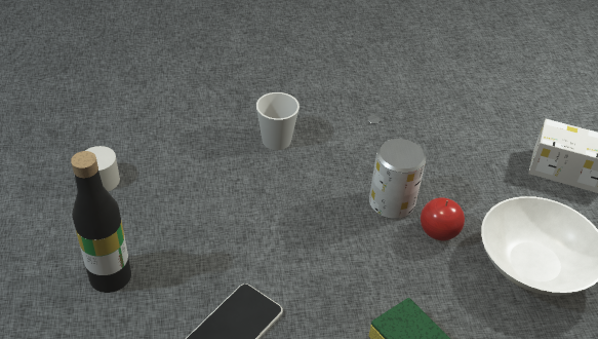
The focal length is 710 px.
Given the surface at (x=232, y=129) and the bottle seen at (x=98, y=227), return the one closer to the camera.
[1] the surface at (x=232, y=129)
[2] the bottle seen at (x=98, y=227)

2

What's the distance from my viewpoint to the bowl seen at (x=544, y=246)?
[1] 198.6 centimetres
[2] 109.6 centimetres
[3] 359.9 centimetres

2

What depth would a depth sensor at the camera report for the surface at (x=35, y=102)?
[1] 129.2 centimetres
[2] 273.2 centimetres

1

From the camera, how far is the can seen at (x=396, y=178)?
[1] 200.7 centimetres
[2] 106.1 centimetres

2

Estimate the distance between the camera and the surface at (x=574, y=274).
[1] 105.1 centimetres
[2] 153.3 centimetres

1

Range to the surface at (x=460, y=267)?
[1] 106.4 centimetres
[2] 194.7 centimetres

1

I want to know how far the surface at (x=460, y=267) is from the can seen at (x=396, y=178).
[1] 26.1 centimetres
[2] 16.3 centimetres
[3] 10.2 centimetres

2

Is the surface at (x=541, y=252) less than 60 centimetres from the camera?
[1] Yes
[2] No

2

